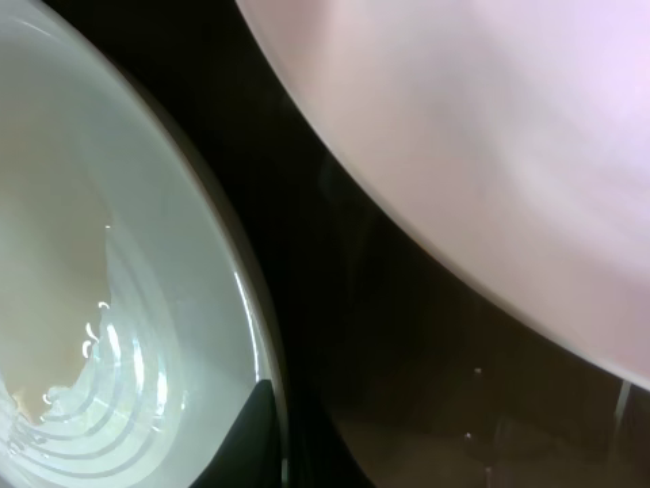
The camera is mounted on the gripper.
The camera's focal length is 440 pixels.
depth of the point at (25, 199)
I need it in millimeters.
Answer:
The point at (25, 199) sits about 116 mm away.
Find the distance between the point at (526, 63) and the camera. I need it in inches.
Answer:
Maybe 2.6 in.
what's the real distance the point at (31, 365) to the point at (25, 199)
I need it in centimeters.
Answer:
Best guess: 5.4 cm.
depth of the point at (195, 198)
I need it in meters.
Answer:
Its depth is about 0.097 m.
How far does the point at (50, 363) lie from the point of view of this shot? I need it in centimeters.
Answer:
That's 12.8 cm.
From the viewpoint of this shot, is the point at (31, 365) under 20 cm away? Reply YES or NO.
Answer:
YES
